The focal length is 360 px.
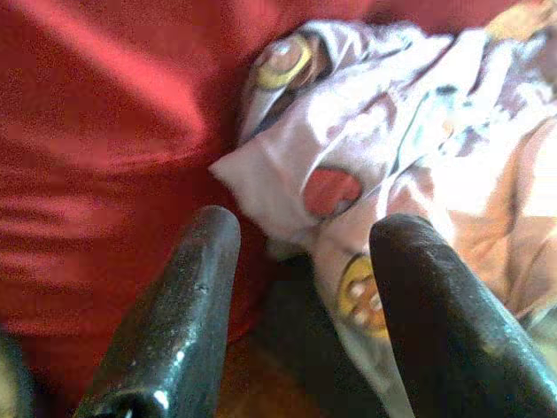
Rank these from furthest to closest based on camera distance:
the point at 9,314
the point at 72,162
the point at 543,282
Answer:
the point at 9,314 → the point at 543,282 → the point at 72,162

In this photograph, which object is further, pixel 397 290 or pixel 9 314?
pixel 9 314

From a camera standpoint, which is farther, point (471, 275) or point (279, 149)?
point (279, 149)

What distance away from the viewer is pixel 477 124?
1.136 feet

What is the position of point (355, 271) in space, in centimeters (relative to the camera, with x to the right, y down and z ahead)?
(6.8, 5.5, 31.5)

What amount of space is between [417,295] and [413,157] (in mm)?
251

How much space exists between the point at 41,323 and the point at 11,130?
209 mm

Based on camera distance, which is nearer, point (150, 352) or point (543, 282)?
point (150, 352)

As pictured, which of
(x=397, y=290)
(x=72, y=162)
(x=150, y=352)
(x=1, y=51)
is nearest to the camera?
(x=150, y=352)

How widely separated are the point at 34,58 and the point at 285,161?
0.172 m

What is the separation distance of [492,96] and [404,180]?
170 millimetres

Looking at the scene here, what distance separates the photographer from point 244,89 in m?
0.270

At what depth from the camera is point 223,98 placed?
0.255 m

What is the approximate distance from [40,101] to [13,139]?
0.090 ft

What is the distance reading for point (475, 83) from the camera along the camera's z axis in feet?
1.169

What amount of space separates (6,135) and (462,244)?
1.018 feet

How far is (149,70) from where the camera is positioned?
0.185 meters

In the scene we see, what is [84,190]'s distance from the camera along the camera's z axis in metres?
0.234

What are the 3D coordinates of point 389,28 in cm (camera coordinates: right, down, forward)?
(10.5, -17.1, 33.5)

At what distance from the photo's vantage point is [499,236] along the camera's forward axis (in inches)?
11.31

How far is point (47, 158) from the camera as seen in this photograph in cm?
19.7

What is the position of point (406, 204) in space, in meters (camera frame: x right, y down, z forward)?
(0.109, -0.004, 0.305)

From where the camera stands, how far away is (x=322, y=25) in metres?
0.277
